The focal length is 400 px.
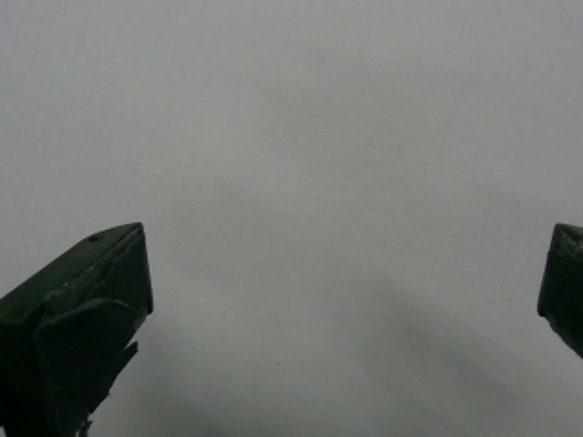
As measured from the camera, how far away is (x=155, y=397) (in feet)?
0.449

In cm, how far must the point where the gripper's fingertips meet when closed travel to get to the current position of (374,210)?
4.6

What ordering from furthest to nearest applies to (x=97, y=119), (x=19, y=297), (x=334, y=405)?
(x=97, y=119)
(x=334, y=405)
(x=19, y=297)

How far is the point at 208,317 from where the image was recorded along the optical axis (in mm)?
145

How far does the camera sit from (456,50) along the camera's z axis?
0.577ft

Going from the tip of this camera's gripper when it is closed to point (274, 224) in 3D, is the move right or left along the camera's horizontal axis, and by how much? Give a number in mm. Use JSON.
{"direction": "left", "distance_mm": 19}

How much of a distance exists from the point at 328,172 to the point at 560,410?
114 millimetres

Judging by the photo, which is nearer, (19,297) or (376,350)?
(19,297)

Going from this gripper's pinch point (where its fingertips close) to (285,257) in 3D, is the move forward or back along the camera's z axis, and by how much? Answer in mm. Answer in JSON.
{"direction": "forward", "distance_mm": 38}

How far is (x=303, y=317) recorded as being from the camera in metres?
0.141

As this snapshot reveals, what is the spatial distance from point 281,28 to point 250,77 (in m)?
0.032

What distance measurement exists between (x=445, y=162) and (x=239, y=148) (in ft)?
0.279

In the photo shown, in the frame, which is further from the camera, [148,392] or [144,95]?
[144,95]

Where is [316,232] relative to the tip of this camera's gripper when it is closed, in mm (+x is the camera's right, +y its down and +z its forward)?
(-3, -1, 40)

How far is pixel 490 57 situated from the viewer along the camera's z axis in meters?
0.173

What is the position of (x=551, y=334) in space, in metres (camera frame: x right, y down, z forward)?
(0.089, 0.040, 0.131)

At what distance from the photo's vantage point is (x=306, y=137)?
168 mm

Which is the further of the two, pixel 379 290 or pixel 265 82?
pixel 265 82

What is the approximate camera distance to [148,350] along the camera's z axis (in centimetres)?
14.3

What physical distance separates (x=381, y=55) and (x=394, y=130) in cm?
4.0

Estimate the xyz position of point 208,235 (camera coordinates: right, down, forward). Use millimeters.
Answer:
(-32, 7, 156)

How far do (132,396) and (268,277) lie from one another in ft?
0.202

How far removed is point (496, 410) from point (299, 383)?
0.064 metres

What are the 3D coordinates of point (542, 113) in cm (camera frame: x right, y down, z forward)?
(10.5, -4.4, 16.0)

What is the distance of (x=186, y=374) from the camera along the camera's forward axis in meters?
0.139

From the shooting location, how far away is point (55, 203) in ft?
0.553

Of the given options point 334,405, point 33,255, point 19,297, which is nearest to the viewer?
point 19,297
